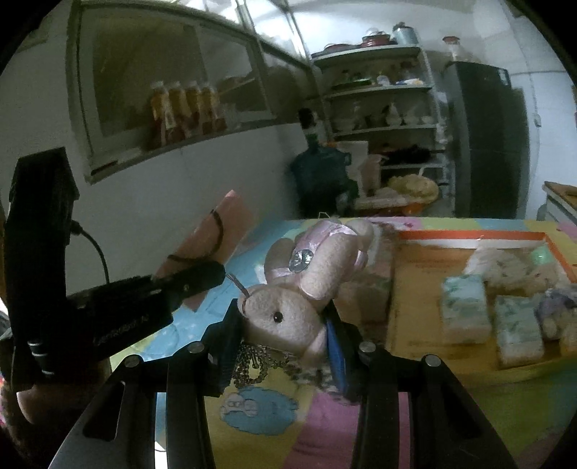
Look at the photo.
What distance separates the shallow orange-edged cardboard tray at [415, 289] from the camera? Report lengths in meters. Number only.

0.235

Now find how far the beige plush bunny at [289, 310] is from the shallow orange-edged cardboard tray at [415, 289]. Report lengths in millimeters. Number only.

212

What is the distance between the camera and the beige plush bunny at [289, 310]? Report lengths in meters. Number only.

0.097

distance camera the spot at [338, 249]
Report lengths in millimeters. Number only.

105

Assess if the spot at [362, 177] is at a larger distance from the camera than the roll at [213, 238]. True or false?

True.

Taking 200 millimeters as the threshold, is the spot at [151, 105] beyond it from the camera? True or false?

True.

